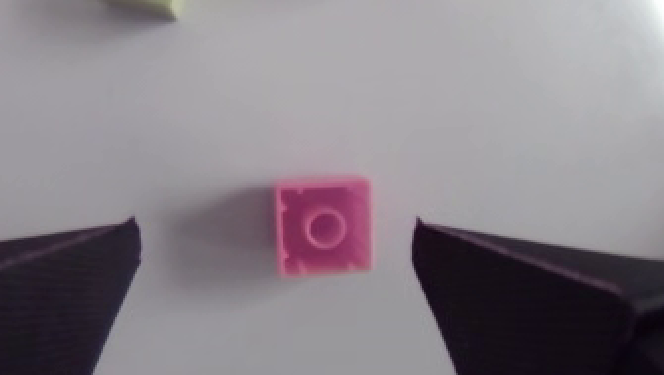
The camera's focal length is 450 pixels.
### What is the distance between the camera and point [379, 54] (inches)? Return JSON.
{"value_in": 6.5}

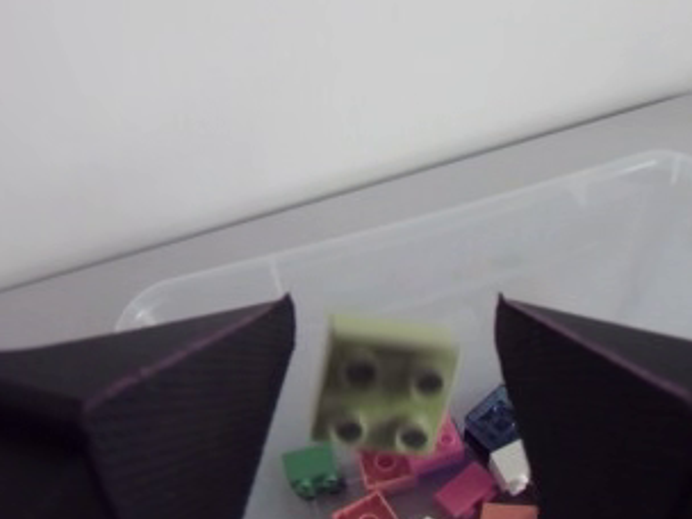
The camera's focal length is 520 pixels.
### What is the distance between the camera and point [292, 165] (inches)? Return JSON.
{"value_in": 18.7}

